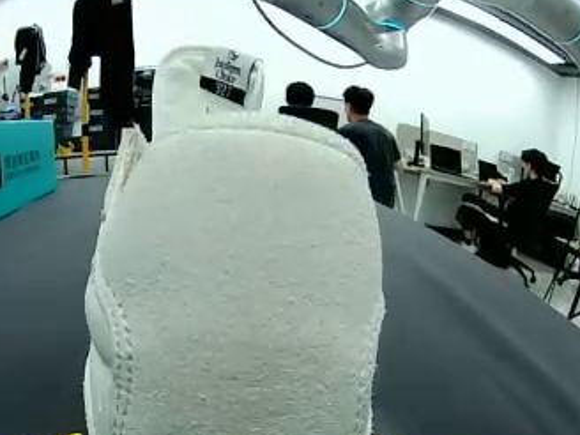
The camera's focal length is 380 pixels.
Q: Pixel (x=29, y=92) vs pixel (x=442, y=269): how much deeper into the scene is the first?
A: roughly 5.6 ft
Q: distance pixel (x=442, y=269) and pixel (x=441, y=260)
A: roughly 0.1 ft
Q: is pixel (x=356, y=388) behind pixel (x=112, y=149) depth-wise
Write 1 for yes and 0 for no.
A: 0
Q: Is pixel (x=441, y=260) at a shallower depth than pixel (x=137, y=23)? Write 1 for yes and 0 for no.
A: 1
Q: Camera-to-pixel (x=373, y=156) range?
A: roughly 7.5 ft
